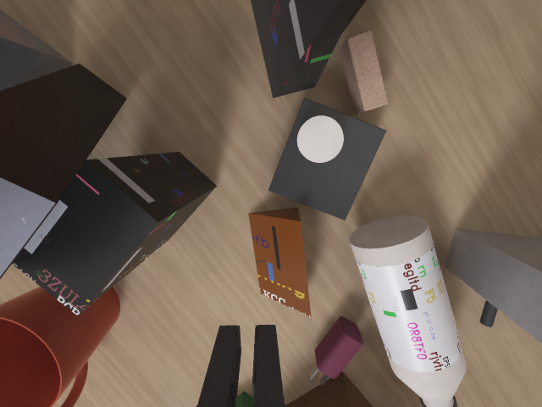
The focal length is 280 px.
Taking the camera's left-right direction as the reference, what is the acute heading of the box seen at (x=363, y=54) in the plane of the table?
approx. 72°
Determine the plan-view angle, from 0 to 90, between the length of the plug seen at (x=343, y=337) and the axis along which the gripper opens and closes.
approx. 58°
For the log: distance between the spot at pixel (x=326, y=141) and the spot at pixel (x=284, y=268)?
approx. 4 inches
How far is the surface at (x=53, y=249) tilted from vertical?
approx. 90°
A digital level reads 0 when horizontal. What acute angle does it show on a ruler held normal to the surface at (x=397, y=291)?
approx. 68°
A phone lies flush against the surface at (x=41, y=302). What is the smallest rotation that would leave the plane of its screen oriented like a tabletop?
approx. 84°
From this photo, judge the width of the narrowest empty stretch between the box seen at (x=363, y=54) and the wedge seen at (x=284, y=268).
approx. 4 inches
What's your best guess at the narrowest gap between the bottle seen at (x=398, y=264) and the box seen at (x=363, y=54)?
approx. 4 inches
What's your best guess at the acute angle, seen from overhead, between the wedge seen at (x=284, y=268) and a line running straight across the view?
approx. 83°
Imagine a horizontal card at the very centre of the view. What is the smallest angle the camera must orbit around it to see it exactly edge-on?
approx. 77°
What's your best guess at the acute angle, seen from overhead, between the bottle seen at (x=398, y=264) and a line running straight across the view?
approx. 70°
